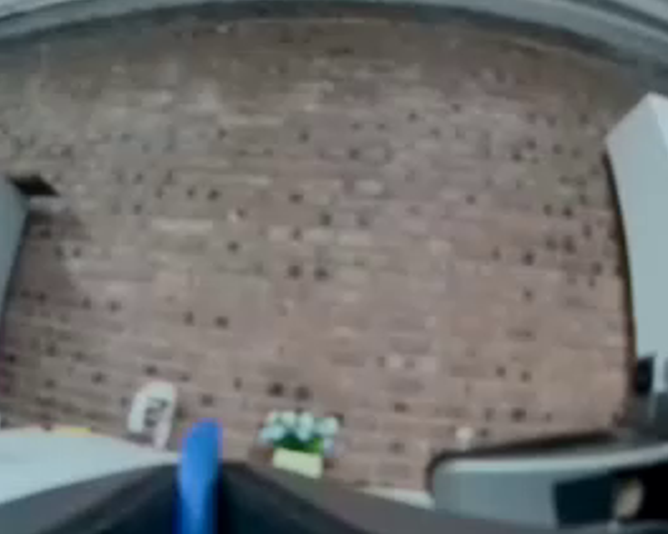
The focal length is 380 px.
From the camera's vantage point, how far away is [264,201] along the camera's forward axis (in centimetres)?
118.5

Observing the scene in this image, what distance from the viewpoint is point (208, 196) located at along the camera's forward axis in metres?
1.170

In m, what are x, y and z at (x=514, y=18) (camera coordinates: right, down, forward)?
(0.863, -1.063, 1.577)

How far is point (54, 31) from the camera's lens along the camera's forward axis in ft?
4.434

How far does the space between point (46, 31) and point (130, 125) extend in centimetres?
92.1

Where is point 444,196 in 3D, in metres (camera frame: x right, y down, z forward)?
(0.353, -0.222, 1.261)

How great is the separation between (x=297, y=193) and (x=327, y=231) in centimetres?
15.7

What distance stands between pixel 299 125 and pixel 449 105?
1.785 feet

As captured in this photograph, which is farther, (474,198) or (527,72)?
(527,72)

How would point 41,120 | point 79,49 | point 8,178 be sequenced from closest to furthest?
point 8,178 → point 41,120 → point 79,49

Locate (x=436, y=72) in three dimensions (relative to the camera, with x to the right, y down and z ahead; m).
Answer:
(0.414, -0.717, 1.413)

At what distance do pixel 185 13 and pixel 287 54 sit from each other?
0.534m

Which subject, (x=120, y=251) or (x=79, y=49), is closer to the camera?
(x=120, y=251)

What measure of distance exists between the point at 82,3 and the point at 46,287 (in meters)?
1.520

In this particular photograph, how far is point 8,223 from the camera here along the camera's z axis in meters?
0.924

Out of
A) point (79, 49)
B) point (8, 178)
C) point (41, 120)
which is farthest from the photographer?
point (79, 49)

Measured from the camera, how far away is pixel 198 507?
0.302 ft

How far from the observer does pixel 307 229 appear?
46.32 inches

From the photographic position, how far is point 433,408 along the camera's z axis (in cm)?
107.9

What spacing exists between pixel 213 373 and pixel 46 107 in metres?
1.317

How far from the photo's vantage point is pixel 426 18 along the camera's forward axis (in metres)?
1.505

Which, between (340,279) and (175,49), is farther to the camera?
(175,49)

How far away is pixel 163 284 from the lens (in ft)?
3.525
